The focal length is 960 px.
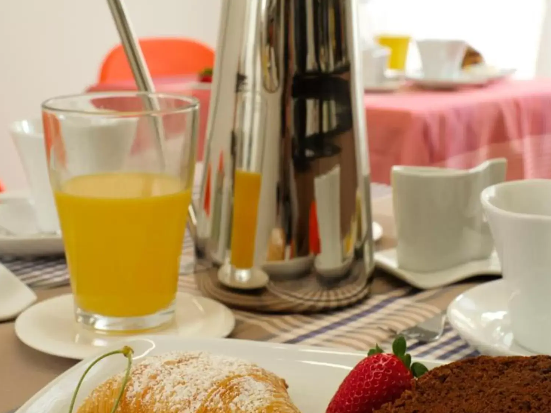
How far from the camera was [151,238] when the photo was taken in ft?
2.21

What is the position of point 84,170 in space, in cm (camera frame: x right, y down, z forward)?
(-14, -3, 67)

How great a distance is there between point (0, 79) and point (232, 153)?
2.23m

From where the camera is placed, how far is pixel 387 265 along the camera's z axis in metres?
0.82

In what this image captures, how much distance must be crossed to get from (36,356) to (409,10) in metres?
2.68

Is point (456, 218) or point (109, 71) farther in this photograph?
point (109, 71)

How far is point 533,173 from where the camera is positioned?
2021 millimetres

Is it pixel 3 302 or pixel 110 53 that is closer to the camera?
pixel 3 302

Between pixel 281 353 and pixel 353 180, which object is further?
pixel 353 180

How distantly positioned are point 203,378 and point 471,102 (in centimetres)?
148

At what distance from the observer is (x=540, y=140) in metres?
2.04

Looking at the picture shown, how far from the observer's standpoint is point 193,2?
3.46 metres

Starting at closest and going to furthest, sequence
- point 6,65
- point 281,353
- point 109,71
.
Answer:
point 281,353, point 109,71, point 6,65

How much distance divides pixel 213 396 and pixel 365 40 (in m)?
1.97

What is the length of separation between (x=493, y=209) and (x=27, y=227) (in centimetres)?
48

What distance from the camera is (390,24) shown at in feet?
10.5

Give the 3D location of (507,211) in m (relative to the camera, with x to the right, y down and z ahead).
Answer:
(0.15, 0.00, 0.63)

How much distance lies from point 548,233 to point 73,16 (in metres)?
2.59

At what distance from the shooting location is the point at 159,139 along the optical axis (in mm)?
665

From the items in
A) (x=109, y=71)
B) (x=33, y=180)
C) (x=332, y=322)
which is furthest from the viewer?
(x=109, y=71)

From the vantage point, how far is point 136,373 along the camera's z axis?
1.63 ft

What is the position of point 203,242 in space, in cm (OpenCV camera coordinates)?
(-6, 3, 76)

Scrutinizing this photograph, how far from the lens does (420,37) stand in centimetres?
299
